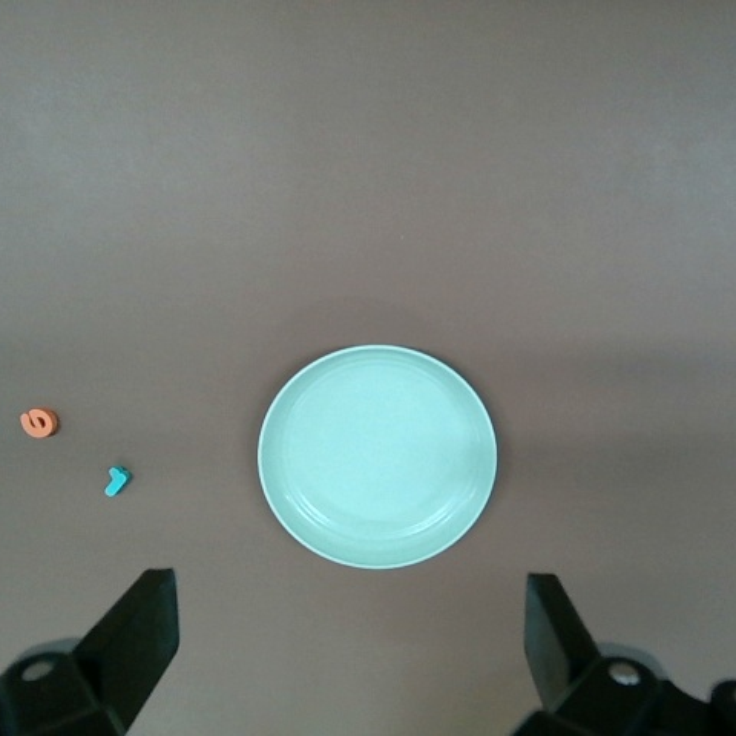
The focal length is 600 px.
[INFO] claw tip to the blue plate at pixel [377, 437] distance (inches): 13.7
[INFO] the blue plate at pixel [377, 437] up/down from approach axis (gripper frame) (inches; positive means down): 1.5
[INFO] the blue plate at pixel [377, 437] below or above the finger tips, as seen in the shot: above
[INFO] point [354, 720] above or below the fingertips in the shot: below
